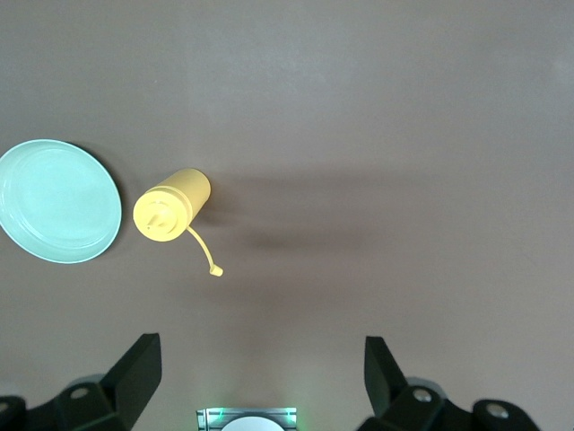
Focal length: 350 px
> Side offset from my fingertips to the yellow bottle located at (166, 210) (centimeters)?
left: 12.4
> tcp to the yellow bottle located at (166, 210) along the approach axis, how far
Answer in centimeters.
23.1
> I'm the arm. In my wrist camera, how far is the yellow bottle located at (166, 210) above or below where I'm pointing (centimeters)?
up: 4.1
